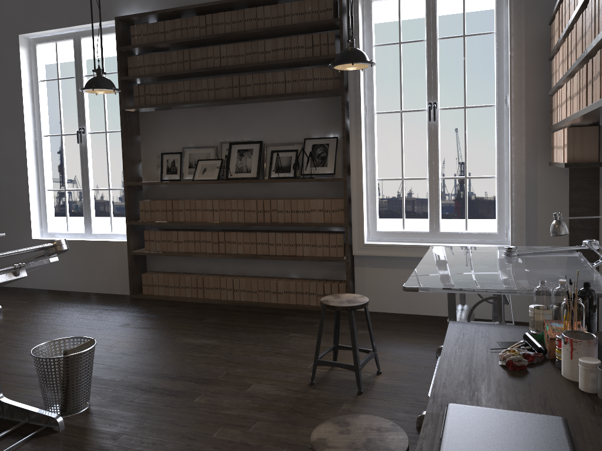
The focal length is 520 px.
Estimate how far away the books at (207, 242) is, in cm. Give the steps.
Edges: (206, 231), (206, 252)
Actual size ≈ 22.4 cm
Size in pixels = 252 − 231 = 21 px
Distance = focal length × actual size / size in pixels = 520 × 22.4 / 21 = 554.7 cm
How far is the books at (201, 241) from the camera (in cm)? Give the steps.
Edges: (199, 231), (200, 252)
Actual size ≈ 22.5 cm
Size in pixels = √((200 − 199)² + (252 − 231)²) = 21 px
Distance = focal length × actual size / size in pixels = 520 × 22.5 / 21 = 557.1 cm
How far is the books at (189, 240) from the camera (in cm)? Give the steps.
Edges: (188, 231), (189, 252)
Actual size ≈ 22.4 cm
Size in pixels = √((189 − 188)² + (252 − 231)²) = 21 px
Distance = focal length × actual size / size in pixels = 520 × 22.4 / 21 = 554.7 cm
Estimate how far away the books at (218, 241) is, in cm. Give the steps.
Edges: (218, 232), (218, 253)
Actual size ≈ 21.9 cm
Size in pixels = 253 − 232 = 21 px
Distance = focal length × actual size / size in pixels = 520 × 21.9 / 21 = 542.3 cm
